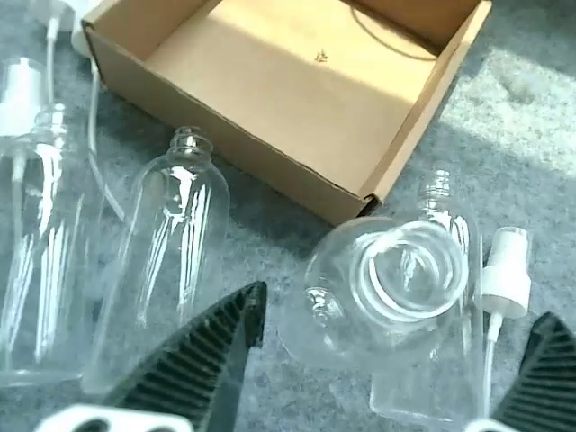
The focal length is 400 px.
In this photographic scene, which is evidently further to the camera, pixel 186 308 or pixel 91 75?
pixel 91 75

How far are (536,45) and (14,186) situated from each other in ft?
1.088

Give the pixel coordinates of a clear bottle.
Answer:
[387,287]

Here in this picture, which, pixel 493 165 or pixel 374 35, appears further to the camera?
pixel 374 35

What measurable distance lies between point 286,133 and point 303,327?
0.103 metres

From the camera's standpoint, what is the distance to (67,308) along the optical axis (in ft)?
0.558

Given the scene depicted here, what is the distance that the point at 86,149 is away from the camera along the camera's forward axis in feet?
0.653

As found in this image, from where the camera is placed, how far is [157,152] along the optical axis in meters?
0.205

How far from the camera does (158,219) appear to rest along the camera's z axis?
0.629 feet

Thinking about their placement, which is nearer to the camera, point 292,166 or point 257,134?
point 292,166

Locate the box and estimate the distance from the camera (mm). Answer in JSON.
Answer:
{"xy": [298, 81], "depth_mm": 236}

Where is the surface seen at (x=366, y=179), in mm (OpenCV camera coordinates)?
(37, -20, 217)

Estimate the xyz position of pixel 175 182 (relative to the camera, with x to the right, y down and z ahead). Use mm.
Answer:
(-61, -17, 200)

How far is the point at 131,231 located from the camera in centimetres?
18.7

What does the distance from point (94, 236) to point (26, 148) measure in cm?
5.6

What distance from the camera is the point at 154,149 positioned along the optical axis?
20.5cm

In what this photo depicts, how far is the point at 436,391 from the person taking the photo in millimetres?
182

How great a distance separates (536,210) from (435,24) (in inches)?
5.05

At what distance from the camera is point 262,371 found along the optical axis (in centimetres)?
17.3
